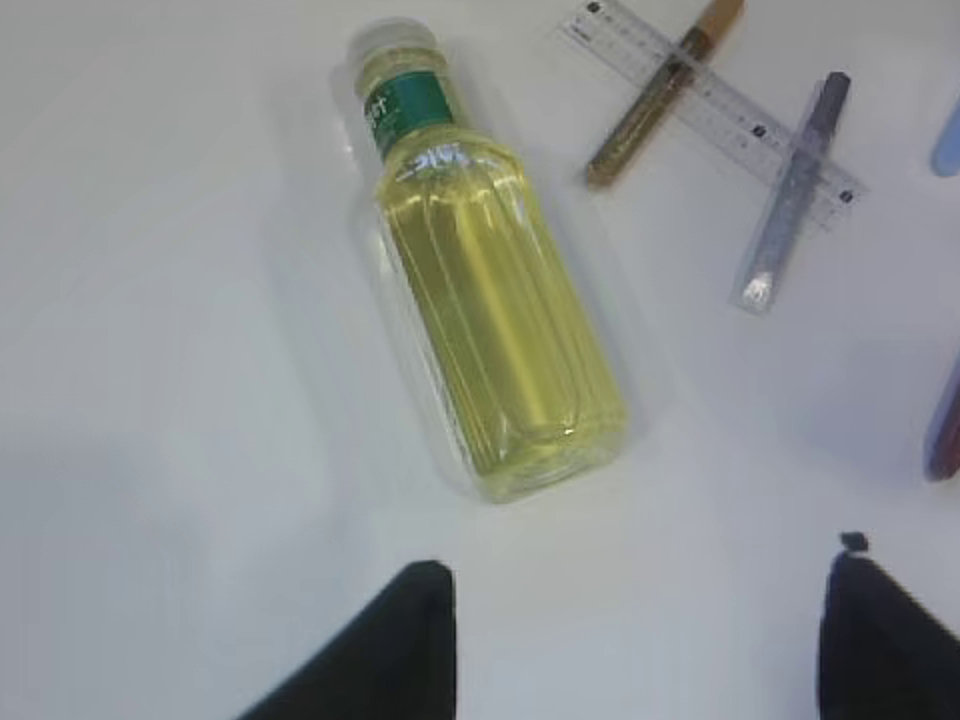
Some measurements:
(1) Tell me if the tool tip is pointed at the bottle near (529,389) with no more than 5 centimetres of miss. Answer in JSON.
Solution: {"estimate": false}
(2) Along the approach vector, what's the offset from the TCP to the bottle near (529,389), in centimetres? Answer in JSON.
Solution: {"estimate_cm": 22.4}
